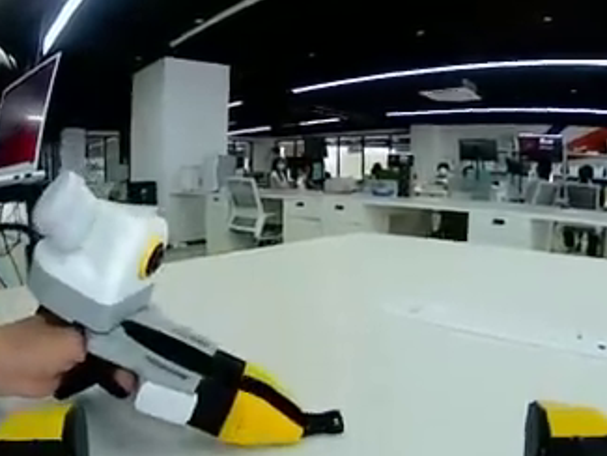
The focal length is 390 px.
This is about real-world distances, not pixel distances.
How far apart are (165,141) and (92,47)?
165.1cm

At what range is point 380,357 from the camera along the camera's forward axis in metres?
0.341

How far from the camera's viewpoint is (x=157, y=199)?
4.845 metres

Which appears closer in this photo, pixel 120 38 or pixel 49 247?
pixel 49 247

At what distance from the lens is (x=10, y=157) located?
2.205ft

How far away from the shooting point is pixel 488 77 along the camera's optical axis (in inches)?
181.91

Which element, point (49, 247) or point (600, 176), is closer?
point (49, 247)

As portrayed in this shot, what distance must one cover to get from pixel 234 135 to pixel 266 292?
17.206ft

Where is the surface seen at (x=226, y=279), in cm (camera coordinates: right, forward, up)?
(-12.4, 62.8, -8.3)

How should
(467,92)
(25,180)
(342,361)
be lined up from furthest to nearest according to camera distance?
(467,92), (25,180), (342,361)

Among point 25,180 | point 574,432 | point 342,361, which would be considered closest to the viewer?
point 574,432

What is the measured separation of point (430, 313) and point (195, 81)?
5177 millimetres

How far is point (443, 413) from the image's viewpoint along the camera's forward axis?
9.49 inches

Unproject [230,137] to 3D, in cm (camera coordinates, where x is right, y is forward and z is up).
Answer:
(-104.8, 552.3, 131.0)

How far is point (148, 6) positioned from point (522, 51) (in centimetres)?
426.4

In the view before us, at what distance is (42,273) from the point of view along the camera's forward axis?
178 millimetres

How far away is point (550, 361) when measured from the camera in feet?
0.984

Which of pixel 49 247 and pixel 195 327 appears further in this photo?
pixel 195 327

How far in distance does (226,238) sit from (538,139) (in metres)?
4.111

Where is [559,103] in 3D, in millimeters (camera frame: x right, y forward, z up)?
(3531, 4439, 1756)

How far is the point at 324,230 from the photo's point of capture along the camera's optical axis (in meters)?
3.083

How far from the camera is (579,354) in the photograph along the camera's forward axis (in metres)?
0.305

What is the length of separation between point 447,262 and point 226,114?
4.946 metres
